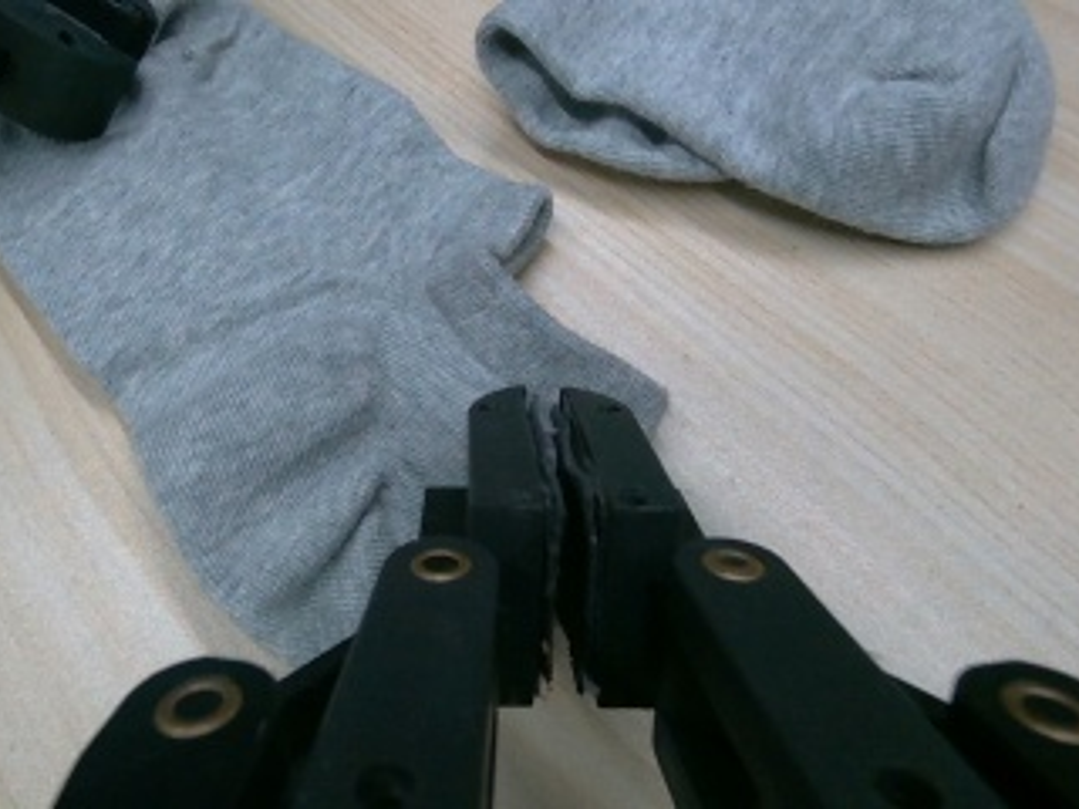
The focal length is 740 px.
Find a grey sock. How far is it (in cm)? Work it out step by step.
Position in the image: (868, 106)
Edge pixels: (520, 121), (1050, 121)
Size in the image = 1050 - 520 = 530 px
Real size ≈ 9.0 cm
Distance = focal length × real size / size in the image = 740 × 9.0 / 530 = 12.6 cm
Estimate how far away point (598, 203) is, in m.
0.139
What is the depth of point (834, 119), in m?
0.122
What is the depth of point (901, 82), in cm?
12.2
